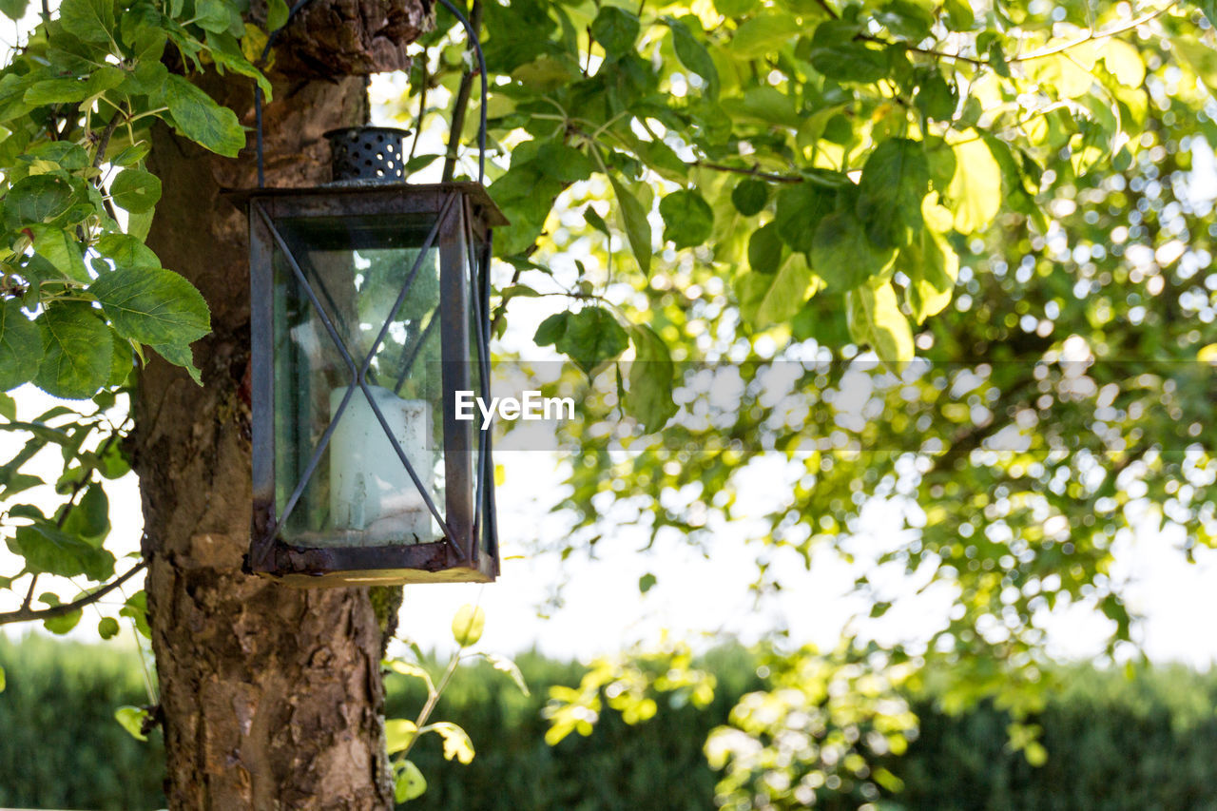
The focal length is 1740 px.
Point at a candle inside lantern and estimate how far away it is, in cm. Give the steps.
Position in the image: (380, 468)
Edges: (372, 386), (388, 542)
Size in the image = sqrt((388 - 372)**2 + (542 - 386)**2) = 157 px
Actual size ~ 10.3 cm
Depth = focal length * actual size / size in the image = 1740 * 10.3 / 157 = 114.2 cm
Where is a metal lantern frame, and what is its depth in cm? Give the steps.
Position in the image: (456, 355)
Edges: (380, 186), (383, 581)
Size in the image = sqrt((383 - 380)**2 + (581 - 186)**2) = 395 px
Actual size ~ 25.9 cm
Depth = focal length * actual size / size in the image = 1740 * 25.9 / 395 = 114.1 cm
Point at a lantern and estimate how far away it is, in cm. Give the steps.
Position in the image: (369, 373)
Edges: (369, 128), (373, 581)
Size in the image = sqrt((373 - 369)**2 + (581 - 128)**2) = 453 px
Actual size ~ 30.0 cm
Depth = focal length * actual size / size in the image = 1740 * 30.0 / 453 = 115.2 cm
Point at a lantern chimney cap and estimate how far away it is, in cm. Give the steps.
Position in the image: (368, 155)
Edges: (330, 155), (404, 155)
Size in the image = 404 - 330 = 74 px
Actual size ~ 5.1 cm
Depth = focal length * actual size / size in the image = 1740 * 5.1 / 74 = 119.9 cm
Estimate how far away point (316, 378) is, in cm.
115.9
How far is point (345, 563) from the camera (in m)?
1.110
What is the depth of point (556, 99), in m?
1.384
